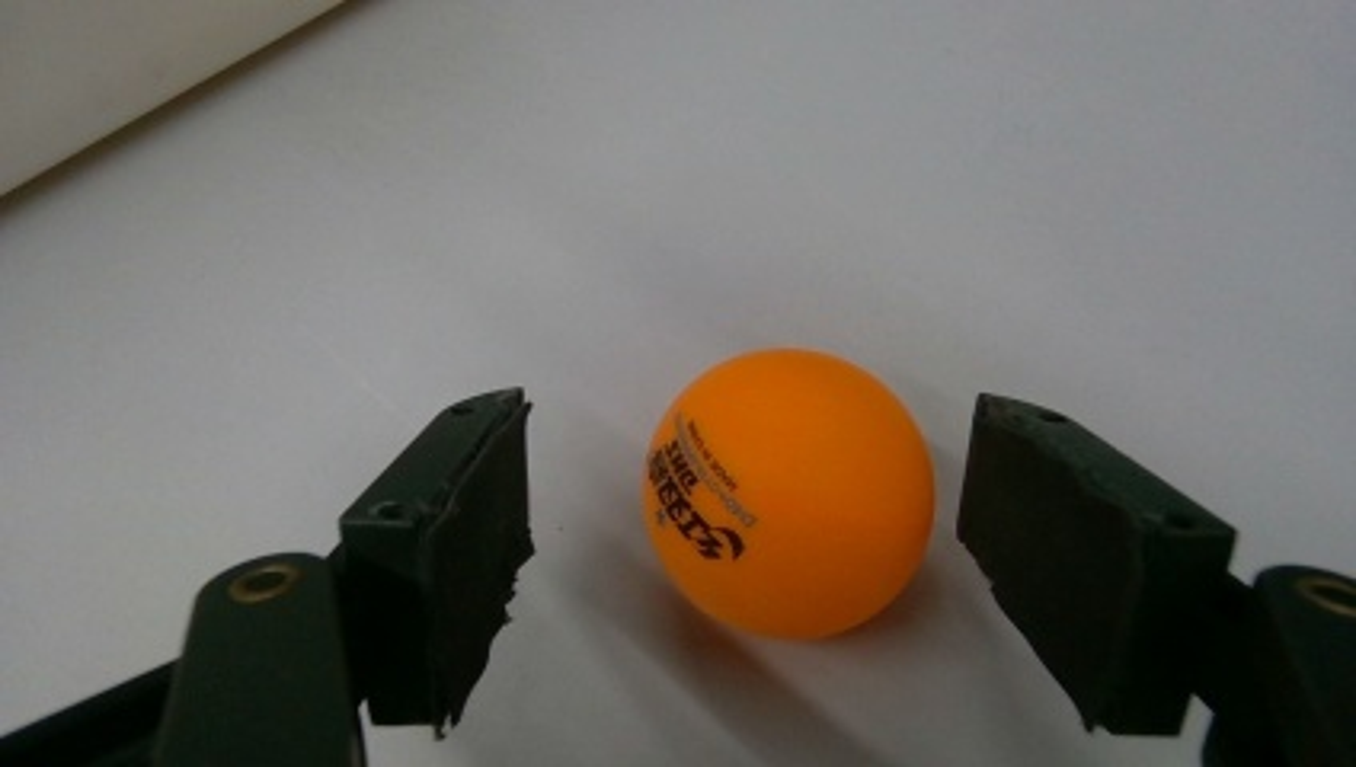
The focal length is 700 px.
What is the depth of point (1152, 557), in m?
0.061
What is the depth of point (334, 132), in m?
0.178
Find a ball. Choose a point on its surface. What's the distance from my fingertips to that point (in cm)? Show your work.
Where the fingertips would meet: pixel (731, 423), depth ≈ 11.2 cm
Ball: pixel (788, 468), depth ≈ 8.3 cm
Forward = object depth - fingertip depth = 8.3 - 11.2 = -2.9 cm
Right of the fingertips ≈ 0.4 cm
Down from the fingertips ≈ 0.4 cm
Distance = sqrt(forward^2 + right^2 + down^2) = sqrt((-2.9)^2 + 0.4^2 + 0.4^2) = 3.0 cm
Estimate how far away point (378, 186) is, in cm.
16.6
